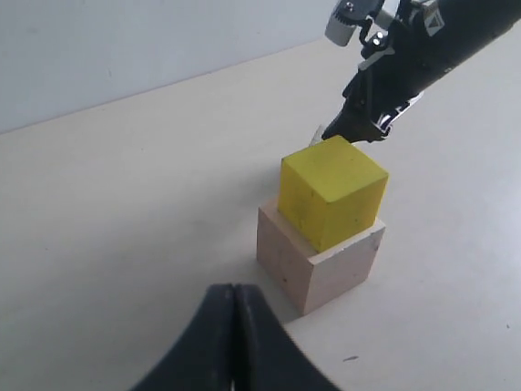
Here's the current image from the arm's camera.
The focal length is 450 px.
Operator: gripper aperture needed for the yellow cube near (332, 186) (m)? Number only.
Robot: 0.088
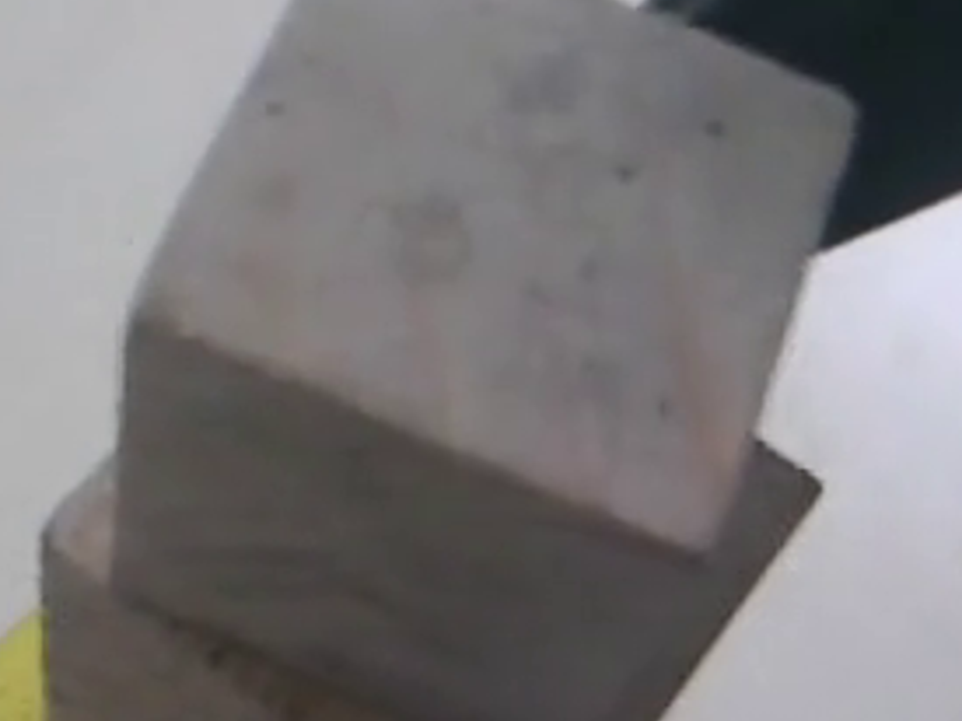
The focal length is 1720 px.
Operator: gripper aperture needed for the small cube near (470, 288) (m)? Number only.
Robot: 0.038
